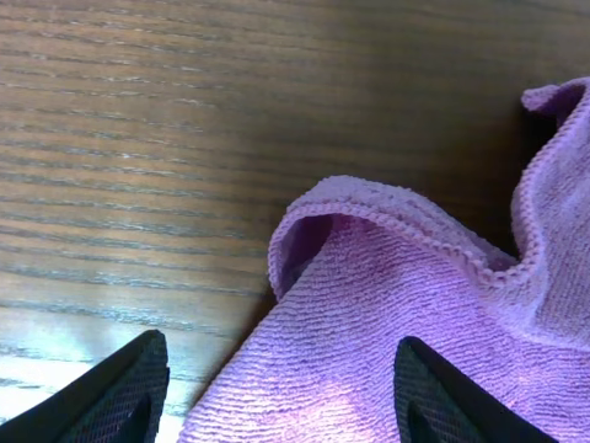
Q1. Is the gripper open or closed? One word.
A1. Open

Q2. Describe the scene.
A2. A crumpled purple cloth lies on a dark wood-grain surface, with some of its edges folded up. Two black gripper fingers reach in from the bottom of the view, and light reflects off the surface at the lower left.

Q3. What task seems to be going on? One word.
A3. Folding

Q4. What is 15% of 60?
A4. It is 9

Q5. Let me know the depth of the cloth at (432, 309).
A5. Roughly 15 centimetres.

Q6. Depth reading at the spot at pixel (320, 183)?
A6. Roughly 14 centimetres.

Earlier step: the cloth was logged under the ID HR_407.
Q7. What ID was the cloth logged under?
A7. The cloth was logged under the ID HR_407.

